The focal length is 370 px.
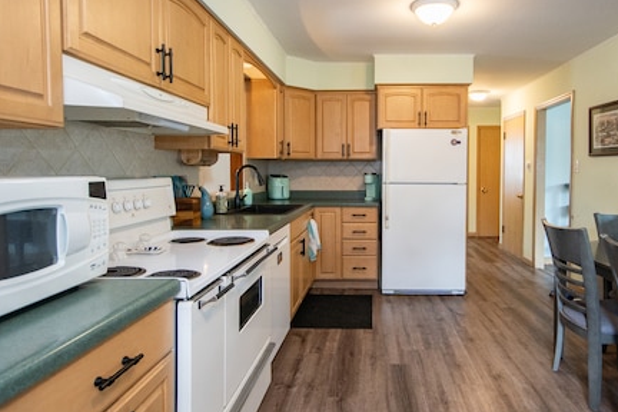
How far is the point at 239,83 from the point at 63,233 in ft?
5.81

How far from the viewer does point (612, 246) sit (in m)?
1.39

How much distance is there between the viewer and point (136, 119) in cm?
147

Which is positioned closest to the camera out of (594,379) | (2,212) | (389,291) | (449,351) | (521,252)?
(2,212)

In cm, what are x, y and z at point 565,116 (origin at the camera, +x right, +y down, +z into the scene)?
(330, -115, 421)

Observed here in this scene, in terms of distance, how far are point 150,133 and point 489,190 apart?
19.1 feet

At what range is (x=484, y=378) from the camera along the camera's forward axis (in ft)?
6.98

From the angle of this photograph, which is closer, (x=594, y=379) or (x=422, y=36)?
(x=594, y=379)

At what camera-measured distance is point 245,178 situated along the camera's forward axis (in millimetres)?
3640

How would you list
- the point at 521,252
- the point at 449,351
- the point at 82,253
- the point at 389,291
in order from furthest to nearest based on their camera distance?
1. the point at 521,252
2. the point at 389,291
3. the point at 449,351
4. the point at 82,253

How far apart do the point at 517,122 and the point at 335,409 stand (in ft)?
14.5

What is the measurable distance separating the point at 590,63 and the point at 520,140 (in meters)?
1.61

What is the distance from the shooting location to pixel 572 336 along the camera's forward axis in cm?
255

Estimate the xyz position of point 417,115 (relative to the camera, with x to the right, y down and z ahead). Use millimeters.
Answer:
(1102, -921, 3534)

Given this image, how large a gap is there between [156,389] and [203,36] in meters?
1.69

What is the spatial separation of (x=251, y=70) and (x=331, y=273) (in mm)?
2095

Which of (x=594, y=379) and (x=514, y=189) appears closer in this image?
(x=594, y=379)

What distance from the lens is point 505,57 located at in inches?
134

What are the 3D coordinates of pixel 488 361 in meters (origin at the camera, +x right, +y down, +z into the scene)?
(1.17, 1.00, 2.30)

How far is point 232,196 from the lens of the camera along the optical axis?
323cm

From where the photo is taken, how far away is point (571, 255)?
1.80 metres

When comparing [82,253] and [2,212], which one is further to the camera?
[82,253]

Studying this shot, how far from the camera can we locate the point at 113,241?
1.75m
